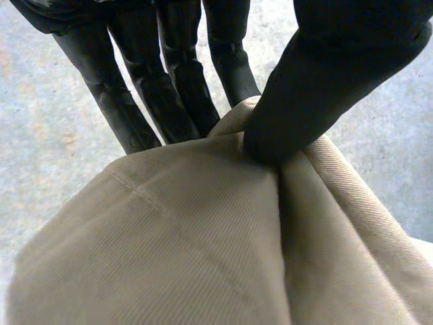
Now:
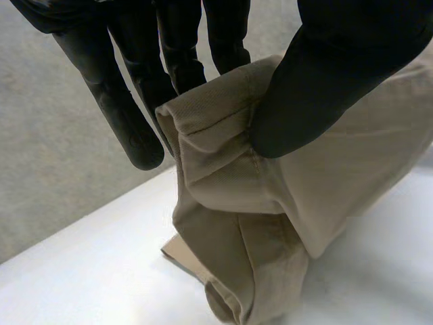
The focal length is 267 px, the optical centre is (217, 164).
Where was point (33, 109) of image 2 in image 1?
[78, 175]
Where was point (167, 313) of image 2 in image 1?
out of view
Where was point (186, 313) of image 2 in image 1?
out of view
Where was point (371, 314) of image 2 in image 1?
out of view
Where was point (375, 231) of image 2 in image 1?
out of view
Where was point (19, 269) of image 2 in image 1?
out of view
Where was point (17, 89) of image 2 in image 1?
[72, 150]
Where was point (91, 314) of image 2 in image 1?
out of view
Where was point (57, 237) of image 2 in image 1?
out of view
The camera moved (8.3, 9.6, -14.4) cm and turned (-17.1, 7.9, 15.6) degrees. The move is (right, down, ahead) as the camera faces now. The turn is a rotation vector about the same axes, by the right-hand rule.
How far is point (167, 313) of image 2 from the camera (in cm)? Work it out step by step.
In image 1: out of view, so can't triangulate
Depth ≈ 36.4 cm
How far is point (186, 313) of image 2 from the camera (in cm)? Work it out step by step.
In image 1: out of view, so can't triangulate
Depth ≈ 35.6 cm
